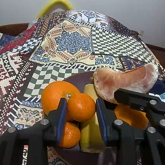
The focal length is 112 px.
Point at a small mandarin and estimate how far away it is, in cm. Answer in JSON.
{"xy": [81, 107], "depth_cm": 10.9}
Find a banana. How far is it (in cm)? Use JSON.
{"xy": [91, 130], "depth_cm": 13.2}
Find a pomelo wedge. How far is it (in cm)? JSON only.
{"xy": [125, 81], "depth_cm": 14.5}
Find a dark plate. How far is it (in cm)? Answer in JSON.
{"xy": [74, 79], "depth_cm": 21.0}
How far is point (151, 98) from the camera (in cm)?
9.2
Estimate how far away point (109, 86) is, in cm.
15.5
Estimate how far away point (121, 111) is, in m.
0.126
